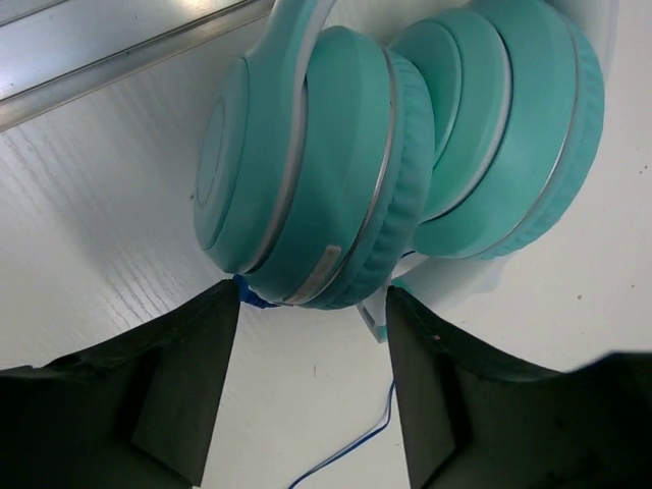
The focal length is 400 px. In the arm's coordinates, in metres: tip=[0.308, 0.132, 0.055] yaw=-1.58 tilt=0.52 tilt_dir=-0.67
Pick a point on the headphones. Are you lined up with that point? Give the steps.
Headphones: pixel (444, 143)
Spot straight below the gripper: (281, 241)
Offset right in the picture: about 0.039 m
Offset up in the picture: about 0.056 m
Picture right, in the arm's axes = (cos(yaw), sin(yaw)) = (cos(-1.58), sin(-1.58)) = (-0.009, -1.000)
Picture up, in the arm's axes = (-sin(yaw), cos(yaw)) = (1.000, -0.009)
Move = offset right * picture right + offset up * picture up = 0.039 * (-0.009, -1.000) + 0.056 * (1.000, -0.009) = (0.056, -0.040) m
Goal = tip + move = (0.308, 0.132) + (0.056, -0.040) = (0.364, 0.092) m
Length of the move = sqrt(0.056^2 + (-0.040)^2) = 0.069 m
Lined up (within 0.02 m)? 0.069 >= 0.02, so no
